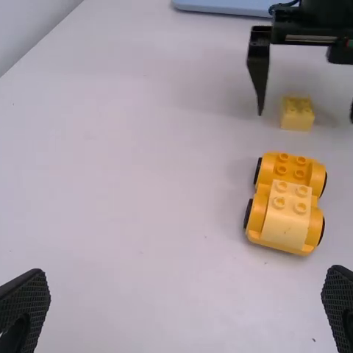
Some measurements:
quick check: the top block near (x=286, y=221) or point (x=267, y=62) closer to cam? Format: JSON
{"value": "top block near (x=286, y=221)"}
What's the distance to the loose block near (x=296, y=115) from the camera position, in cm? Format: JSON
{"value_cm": 30.5}
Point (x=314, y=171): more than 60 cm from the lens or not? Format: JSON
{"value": false}
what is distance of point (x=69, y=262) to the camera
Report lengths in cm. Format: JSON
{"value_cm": 24.7}
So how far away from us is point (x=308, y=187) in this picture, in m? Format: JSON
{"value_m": 0.228}
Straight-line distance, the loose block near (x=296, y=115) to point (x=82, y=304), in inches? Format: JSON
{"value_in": 10.8}
